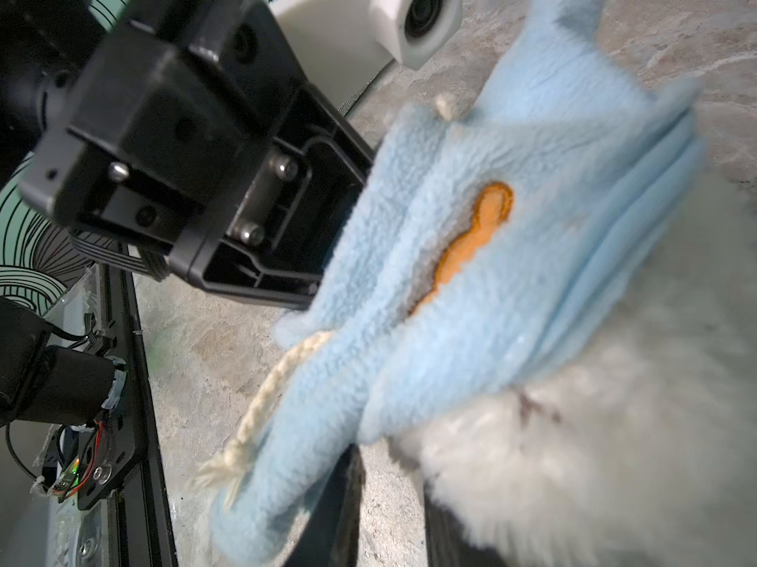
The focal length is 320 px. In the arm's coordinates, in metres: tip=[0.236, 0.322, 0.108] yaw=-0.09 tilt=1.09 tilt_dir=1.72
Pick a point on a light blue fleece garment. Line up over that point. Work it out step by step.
Light blue fleece garment: at (593, 146)
Going straight down, the gripper lands at: (466, 476)
Error right in the picture ~ 0.065 m
Error up in the picture ~ 0.046 m
Picture right, in the arm's axes = (cos(yaw), sin(yaw)) = (cos(-0.09), sin(-0.09)) = (0.996, -0.090)
Picture up, in the arm's axes = (-sin(yaw), cos(yaw)) = (0.090, 0.996)
Move = error right * picture right + error up * picture up = 0.065 * (0.996, -0.090) + 0.046 * (0.090, 0.996) = (0.069, 0.040) m
Goal = tip + move = (0.236, 0.322) + (0.069, 0.040) = (0.305, 0.362) m
Distance to move = sqrt(0.069**2 + 0.040**2) = 0.080 m
Lined up to begin with (within 0.02 m)? 0.080 >= 0.02, so no
